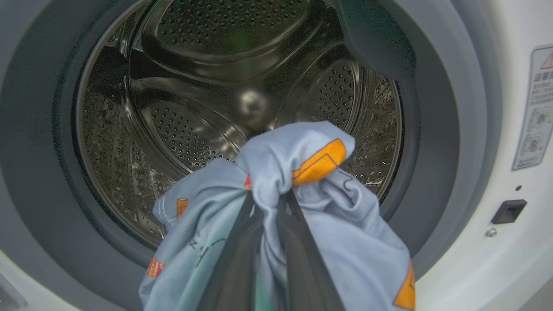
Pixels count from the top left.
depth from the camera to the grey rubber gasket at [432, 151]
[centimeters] 14.2
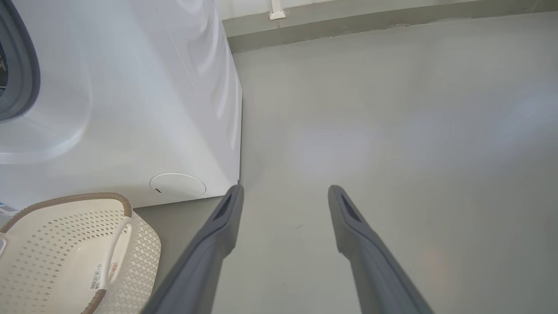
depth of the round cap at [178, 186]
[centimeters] 43.4
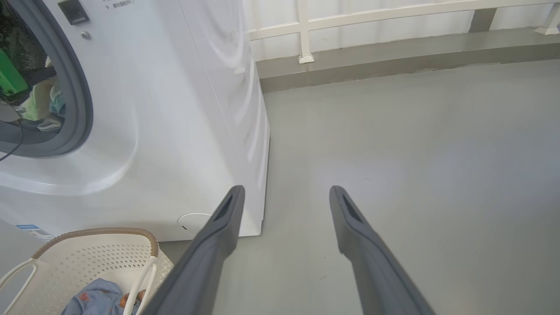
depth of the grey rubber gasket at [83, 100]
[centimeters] 26.1
